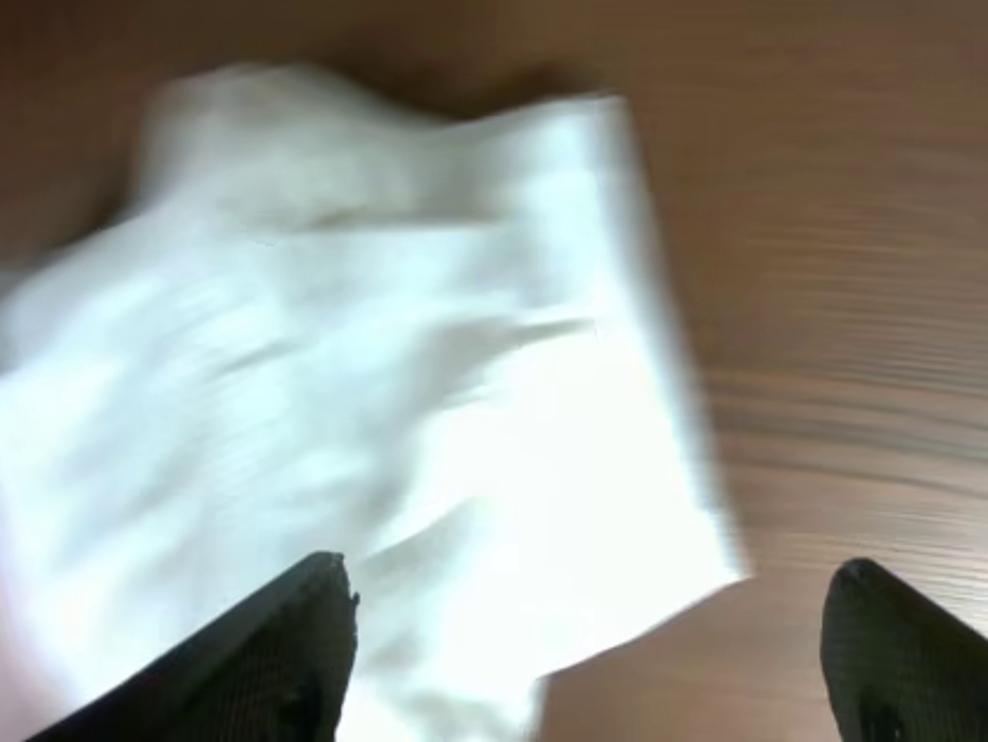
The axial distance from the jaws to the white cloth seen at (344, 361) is 13 centimetres.
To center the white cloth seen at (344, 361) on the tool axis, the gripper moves 7 centimetres to the left and 4 centimetres down.
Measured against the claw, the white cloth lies left.
